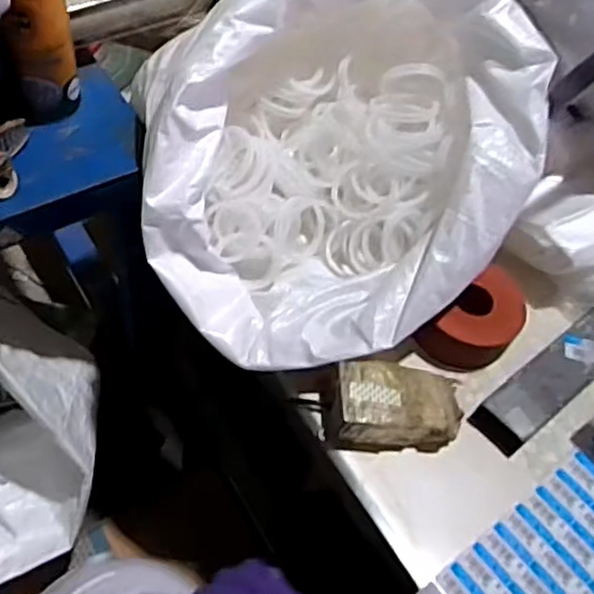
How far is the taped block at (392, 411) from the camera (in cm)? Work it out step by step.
Edge pixels: (323, 412), (462, 413)
Real size ≈ 12.2 cm
Size in pixels = √((462 − 323)² + (413 − 412)²) = 139 px
Focal length ≈ 660 px
Depth = focal length × real size / size in pixels = 660 × 12.2 / 139 = 57.9 cm
